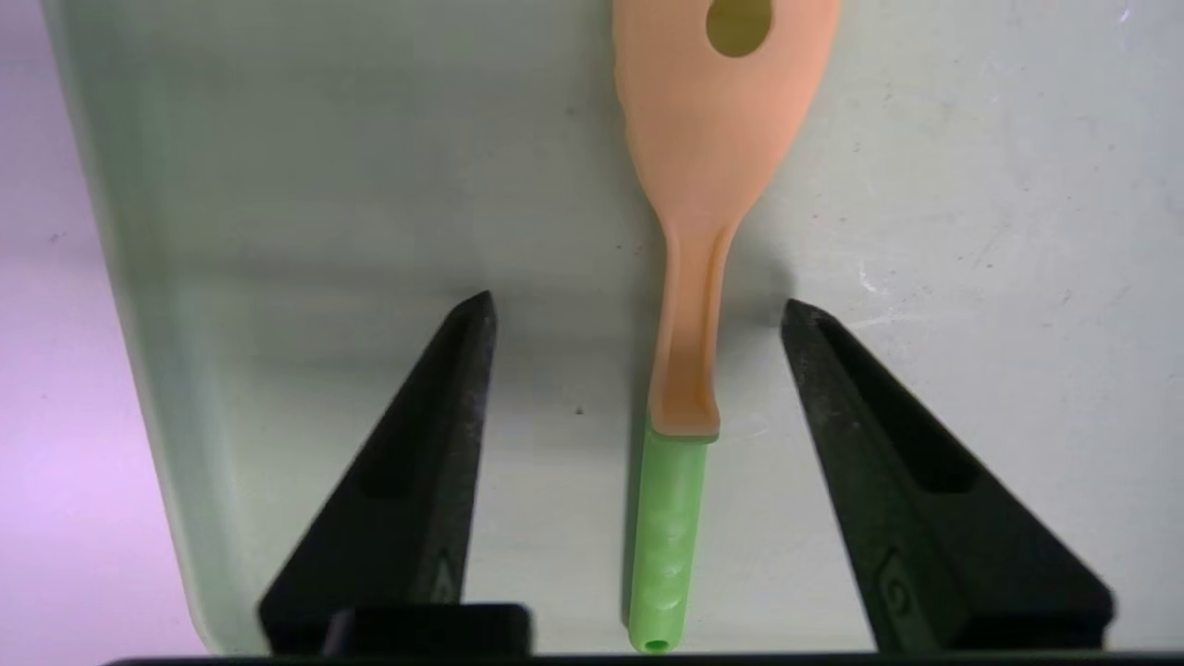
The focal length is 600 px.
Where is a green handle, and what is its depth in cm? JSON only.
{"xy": [666, 537], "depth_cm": 14.1}
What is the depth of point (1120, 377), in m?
0.139
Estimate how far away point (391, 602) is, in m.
0.068
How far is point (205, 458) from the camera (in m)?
0.137
